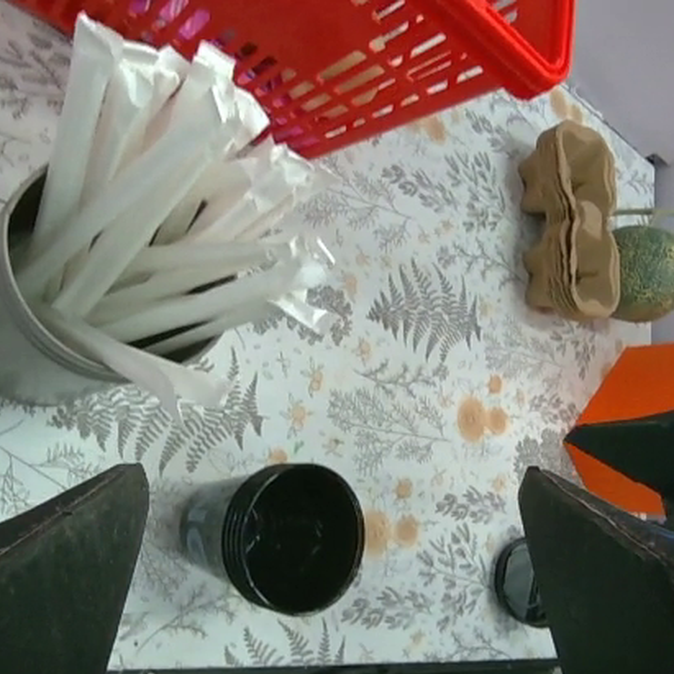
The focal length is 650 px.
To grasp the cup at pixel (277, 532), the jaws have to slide left.
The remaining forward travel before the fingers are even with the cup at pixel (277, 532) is 0.13 m.
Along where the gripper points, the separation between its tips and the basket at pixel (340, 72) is 0.34 m.
